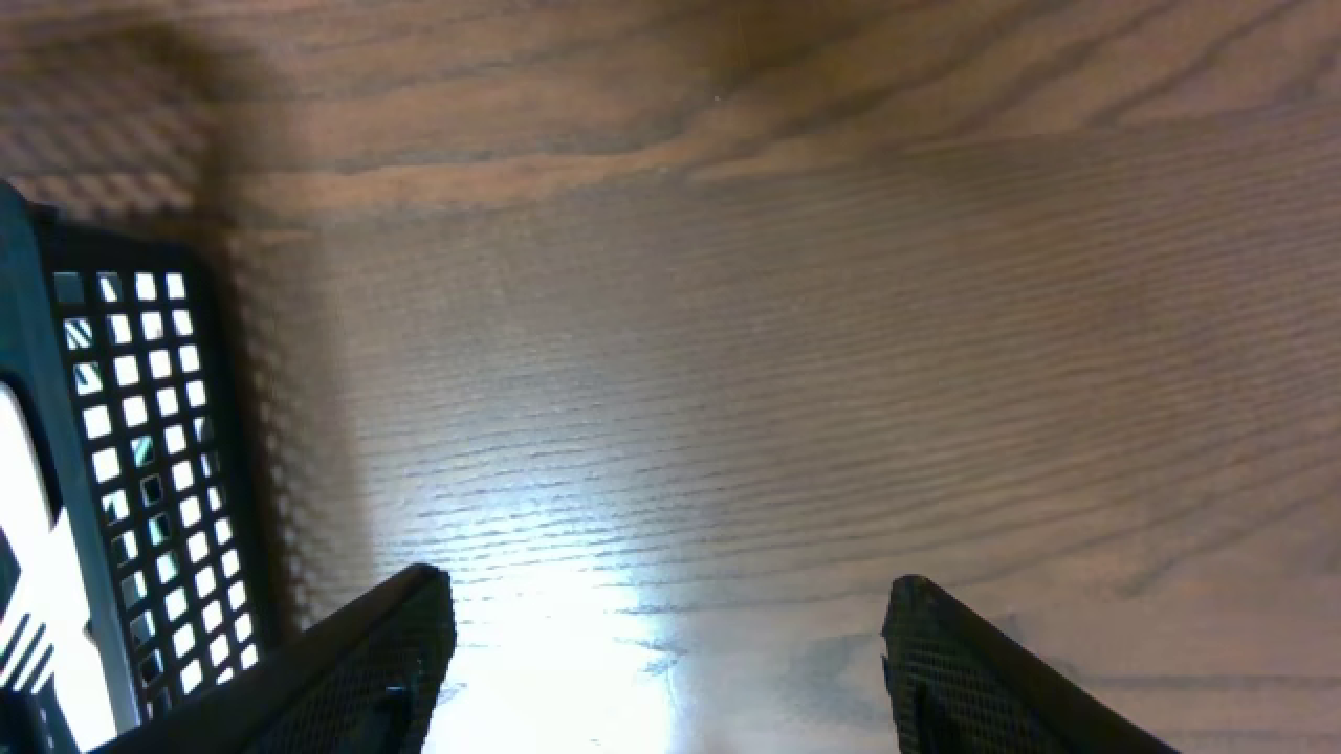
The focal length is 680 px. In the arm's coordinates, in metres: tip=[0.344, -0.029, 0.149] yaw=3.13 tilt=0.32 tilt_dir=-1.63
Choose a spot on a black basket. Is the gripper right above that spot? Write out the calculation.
Black basket: pixel (114, 355)
Going straight down, the gripper lands at: (660, 421)
Offset right in the picture ≈ -0.156 m
Offset up in the picture ≈ 0.028 m
Picture right, in the arm's axes = (cos(yaw), sin(yaw)) = (cos(3.13), sin(3.13)) = (-1.000, 0.012)
Picture up, in the arm's axes = (-sin(yaw), cos(yaw)) = (-0.012, -1.000)
Move = offset right × picture right + offset up × picture up = -0.156 × (-1.000, 0.012) + 0.028 × (-0.012, -1.000) = (0.156, -0.030) m
New position = tip + move = (0.344, -0.029) + (0.156, -0.030) = (0.500, -0.059) m
Length of the move = √(0.156² + (-0.030)²) = 0.159 m
Lined up (within 0.02 m)? 0.159 ≥ 0.02, so no
